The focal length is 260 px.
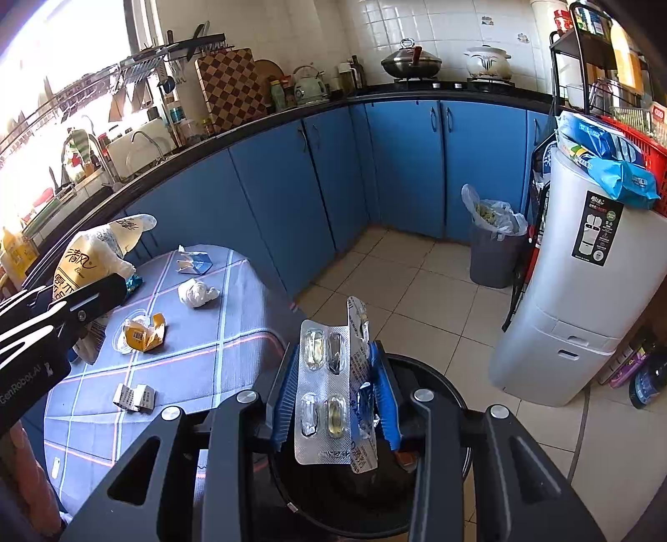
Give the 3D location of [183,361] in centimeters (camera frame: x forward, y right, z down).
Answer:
(26.7, -18.4, 9.6)

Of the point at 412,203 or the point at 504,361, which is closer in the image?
the point at 504,361

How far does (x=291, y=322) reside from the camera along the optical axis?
33.7cm

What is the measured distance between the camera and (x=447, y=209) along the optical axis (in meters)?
1.135

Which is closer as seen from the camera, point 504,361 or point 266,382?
point 266,382

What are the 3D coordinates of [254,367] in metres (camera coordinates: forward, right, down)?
(0.245, -0.081, 0.087)

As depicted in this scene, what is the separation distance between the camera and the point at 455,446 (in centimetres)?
5.1

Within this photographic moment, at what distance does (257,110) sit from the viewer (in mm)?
1058

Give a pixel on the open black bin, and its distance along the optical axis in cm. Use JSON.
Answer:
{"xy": [375, 497], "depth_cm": 32.3}

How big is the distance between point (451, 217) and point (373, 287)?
0.531 meters

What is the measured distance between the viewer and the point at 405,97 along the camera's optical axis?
87.6 cm

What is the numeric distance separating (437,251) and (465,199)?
412mm

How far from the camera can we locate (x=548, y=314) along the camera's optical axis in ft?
1.403

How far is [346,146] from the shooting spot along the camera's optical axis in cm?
112.2

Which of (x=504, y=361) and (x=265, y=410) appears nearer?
(x=265, y=410)

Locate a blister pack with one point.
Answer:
(329, 388)

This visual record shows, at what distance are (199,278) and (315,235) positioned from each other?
79.6 centimetres

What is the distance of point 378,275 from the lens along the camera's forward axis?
1.205 m

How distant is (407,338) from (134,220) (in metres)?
0.929
